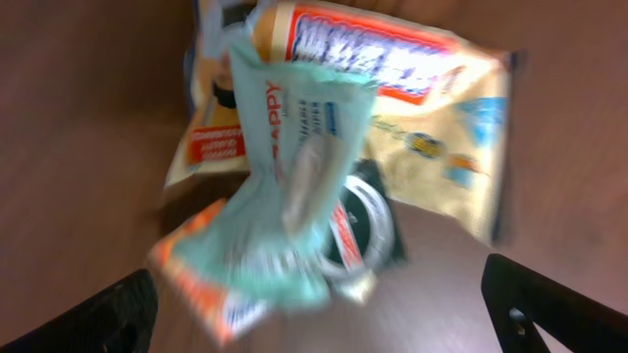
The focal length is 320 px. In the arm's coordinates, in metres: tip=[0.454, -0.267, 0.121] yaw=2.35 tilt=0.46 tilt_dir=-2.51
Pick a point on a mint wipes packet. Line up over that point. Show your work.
Mint wipes packet: at (304, 102)
Going straight down, the gripper lands at: (302, 253)
Error right in the image ≈ 0.000 m
Error up in the image ≈ 0.067 m
Image right, in the arm's axes = (cos(yaw), sin(yaw)) = (cos(2.35), sin(2.35)) = (-0.703, 0.711)
Image up, in the arm's axes = (-sin(yaw), cos(yaw)) = (-0.711, -0.703)
Move = error right · image right + error up · image up = 0.000 · (-0.703, 0.711) + 0.067 · (-0.711, -0.703) = (-0.048, -0.047) m
Target = tip + move = (0.454, -0.267) + (-0.048, -0.047) = (0.406, -0.314) m
Distance to move = √((-0.048)² + (-0.047)²) = 0.067 m
Already lined up (within 0.02 m)? 0.067 ≥ 0.02, so no
